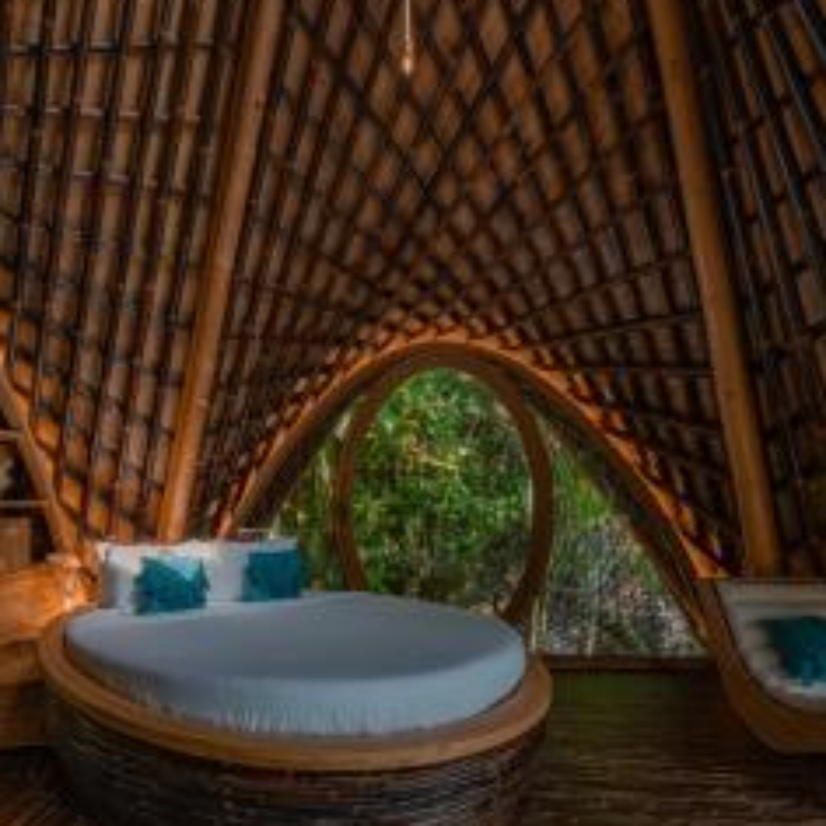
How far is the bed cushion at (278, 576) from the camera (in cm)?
375.2
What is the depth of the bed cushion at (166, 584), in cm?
352.1
